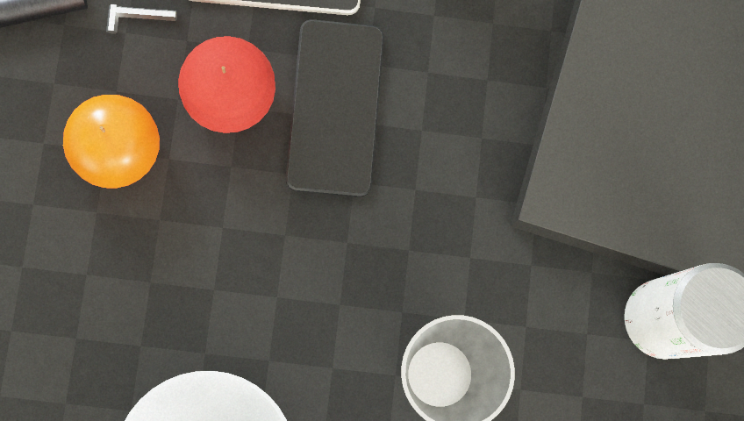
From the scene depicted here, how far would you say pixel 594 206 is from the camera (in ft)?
2.764

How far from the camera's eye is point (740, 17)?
87.9 centimetres

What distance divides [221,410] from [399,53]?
1.091 ft

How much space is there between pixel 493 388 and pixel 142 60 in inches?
15.56

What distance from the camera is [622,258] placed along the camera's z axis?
85.8 cm

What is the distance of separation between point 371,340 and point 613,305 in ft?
0.670

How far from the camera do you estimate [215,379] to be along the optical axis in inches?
31.35

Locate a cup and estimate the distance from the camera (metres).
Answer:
[458,370], 0.843 metres

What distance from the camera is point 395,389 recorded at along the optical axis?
2.759 feet

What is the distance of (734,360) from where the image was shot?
86.5cm

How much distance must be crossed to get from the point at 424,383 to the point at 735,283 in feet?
0.831

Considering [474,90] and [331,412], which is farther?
[474,90]

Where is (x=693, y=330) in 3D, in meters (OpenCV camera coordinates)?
(0.230, 0.086, 0.742)

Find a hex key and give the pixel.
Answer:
[136,14]

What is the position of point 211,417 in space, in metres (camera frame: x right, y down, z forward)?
(-0.127, 0.164, 0.822)

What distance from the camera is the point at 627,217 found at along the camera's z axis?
843 mm

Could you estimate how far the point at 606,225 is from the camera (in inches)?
33.08
